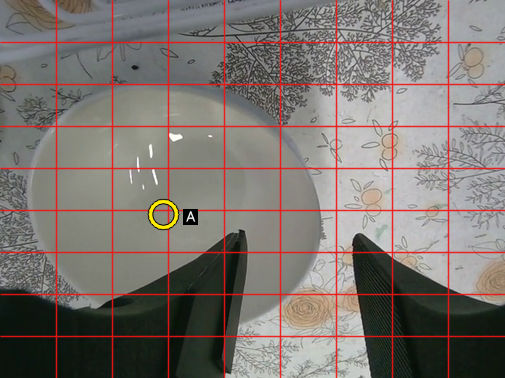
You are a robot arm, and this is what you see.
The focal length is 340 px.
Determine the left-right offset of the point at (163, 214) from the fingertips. From here, 76 millimetres left.
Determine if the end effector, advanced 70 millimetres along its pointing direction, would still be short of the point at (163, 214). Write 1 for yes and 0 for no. 0
